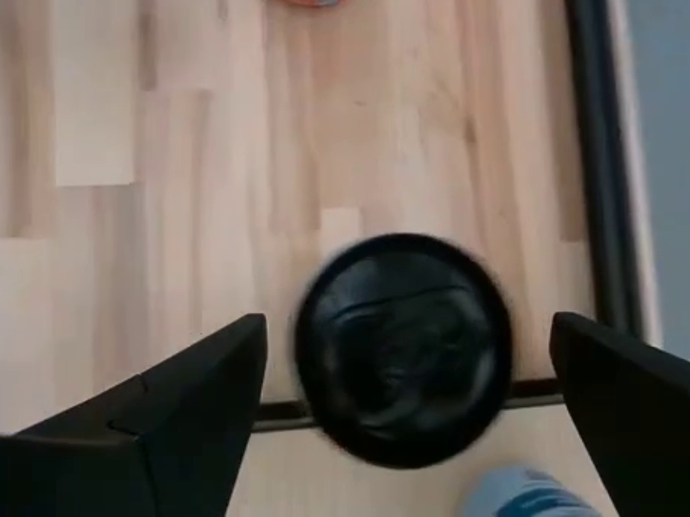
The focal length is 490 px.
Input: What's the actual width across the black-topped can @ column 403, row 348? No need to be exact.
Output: Approx. 113 mm
